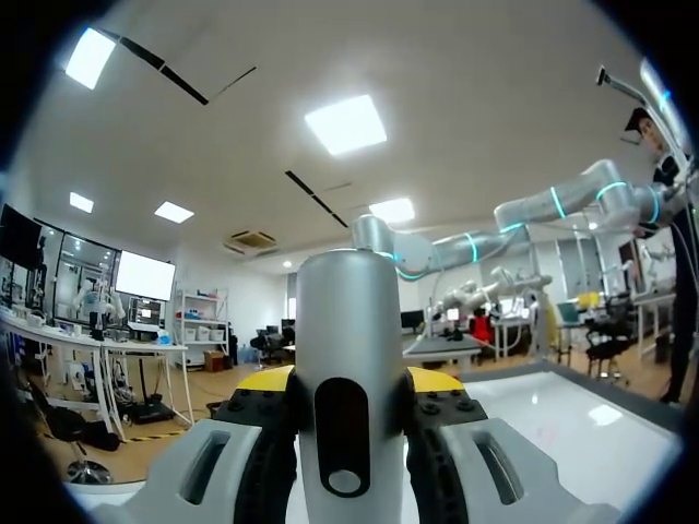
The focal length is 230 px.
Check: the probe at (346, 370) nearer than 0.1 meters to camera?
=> yep
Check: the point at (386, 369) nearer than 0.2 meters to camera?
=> yep
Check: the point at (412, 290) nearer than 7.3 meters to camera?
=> yep
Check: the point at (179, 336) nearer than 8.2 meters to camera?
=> yep
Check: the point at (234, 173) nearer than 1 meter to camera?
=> nope
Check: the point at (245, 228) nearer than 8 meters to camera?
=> yep
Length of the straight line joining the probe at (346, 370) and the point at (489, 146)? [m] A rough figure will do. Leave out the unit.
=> 2.8
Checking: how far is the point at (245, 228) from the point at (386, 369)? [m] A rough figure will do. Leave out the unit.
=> 4.2
